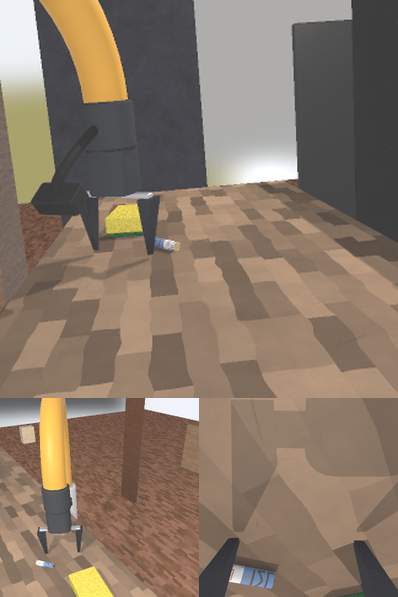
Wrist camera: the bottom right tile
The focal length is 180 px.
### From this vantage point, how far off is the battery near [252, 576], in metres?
Approximately 0.160 m.

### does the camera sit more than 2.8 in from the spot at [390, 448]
Yes.

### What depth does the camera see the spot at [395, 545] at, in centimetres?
15.3 cm, roughly.

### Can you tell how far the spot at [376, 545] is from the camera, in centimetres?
Around 15.2 cm.

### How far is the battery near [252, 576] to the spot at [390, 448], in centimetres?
They're about 14.5 cm apart.

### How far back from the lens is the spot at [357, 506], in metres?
0.127 m, roughly.

